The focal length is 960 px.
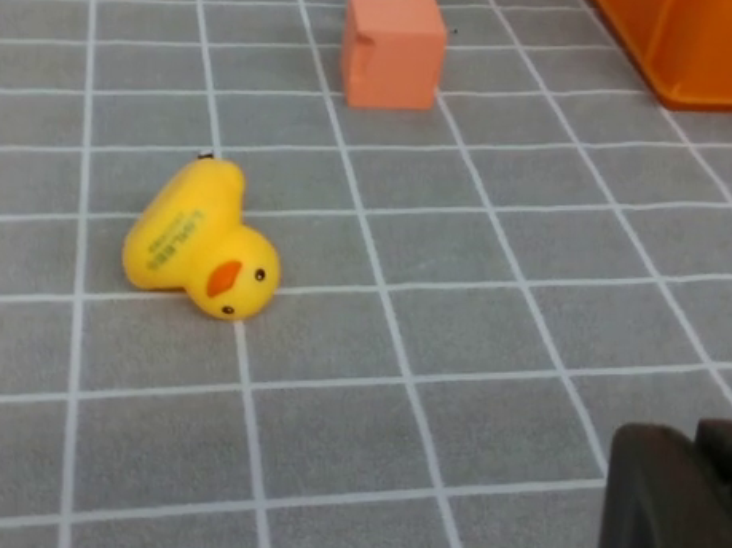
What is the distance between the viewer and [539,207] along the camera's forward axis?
37.5 cm

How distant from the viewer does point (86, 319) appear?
0.30 m

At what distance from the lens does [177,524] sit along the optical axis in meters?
0.25

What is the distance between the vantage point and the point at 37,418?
26.8 centimetres

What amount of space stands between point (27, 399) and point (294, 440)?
0.253ft

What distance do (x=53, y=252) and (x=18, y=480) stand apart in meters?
0.09

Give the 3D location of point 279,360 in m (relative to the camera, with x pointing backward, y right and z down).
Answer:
(-0.297, -0.027, 0.027)

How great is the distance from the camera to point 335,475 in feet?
0.88

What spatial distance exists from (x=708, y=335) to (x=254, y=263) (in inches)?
6.11

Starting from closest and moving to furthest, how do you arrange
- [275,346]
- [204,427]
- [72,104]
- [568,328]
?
[204,427] < [275,346] < [568,328] < [72,104]

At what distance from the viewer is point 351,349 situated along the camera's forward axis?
30.5 centimetres

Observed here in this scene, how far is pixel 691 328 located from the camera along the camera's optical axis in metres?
0.33

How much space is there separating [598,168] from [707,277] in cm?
6.8

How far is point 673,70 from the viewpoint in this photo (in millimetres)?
431

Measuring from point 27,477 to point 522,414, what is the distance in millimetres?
143

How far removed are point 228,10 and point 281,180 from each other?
0.453 ft

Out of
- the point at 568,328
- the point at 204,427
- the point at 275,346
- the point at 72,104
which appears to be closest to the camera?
the point at 204,427

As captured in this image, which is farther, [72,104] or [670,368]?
[72,104]

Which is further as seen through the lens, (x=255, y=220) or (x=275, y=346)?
(x=255, y=220)

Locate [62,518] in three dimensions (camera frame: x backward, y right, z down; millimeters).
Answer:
(-246, -78, 63)

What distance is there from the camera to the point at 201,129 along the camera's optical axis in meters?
0.39

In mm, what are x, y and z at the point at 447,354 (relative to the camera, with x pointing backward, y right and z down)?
(-309, 26, 26)

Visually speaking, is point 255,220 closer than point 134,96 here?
Yes
